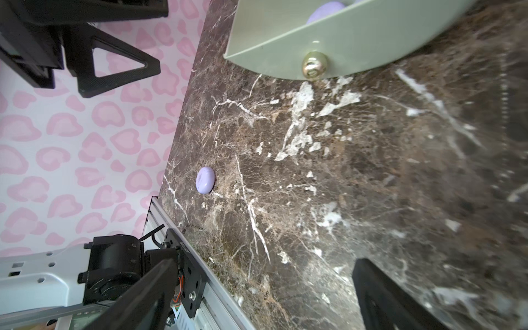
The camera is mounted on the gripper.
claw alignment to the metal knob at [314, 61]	45 mm to the right, 92 mm up
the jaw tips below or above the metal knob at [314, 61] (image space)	below
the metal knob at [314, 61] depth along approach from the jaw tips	121 mm
